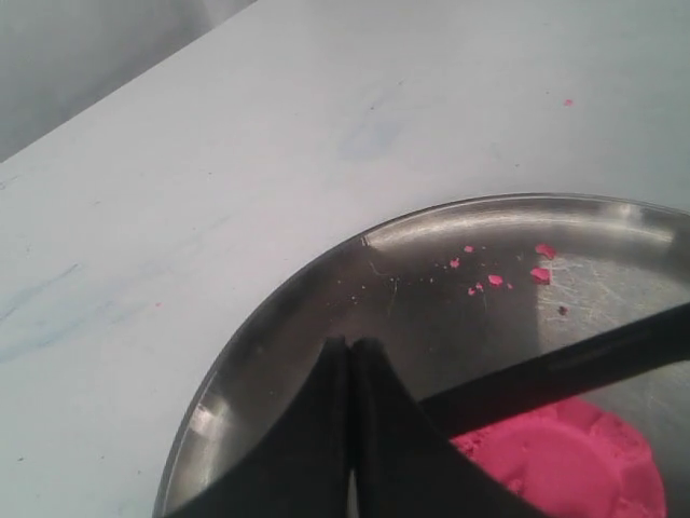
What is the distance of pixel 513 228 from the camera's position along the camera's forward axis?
0.823 feet

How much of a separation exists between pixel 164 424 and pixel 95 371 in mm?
51

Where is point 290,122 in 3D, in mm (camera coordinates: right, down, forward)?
(-39, -83, 392)

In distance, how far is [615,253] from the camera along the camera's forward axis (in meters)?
0.230

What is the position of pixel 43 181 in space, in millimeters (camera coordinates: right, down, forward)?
(-217, -39, 388)

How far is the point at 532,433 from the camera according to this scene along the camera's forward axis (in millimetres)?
165

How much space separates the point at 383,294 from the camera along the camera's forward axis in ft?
0.791

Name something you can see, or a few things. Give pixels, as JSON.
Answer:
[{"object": "blade", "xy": [561, 368]}, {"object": "dough", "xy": [571, 459]}]

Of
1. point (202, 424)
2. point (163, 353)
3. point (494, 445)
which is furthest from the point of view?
point (163, 353)

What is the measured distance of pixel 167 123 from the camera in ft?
1.397

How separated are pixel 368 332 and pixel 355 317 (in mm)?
10

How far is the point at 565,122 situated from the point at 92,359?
29.2 cm

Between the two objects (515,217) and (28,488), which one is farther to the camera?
(515,217)

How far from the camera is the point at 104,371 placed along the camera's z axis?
0.242 metres

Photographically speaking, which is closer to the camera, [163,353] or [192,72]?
[163,353]

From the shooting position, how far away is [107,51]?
1.744ft

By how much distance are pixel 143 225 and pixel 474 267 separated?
0.201 metres

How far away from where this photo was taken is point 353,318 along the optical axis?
235 mm
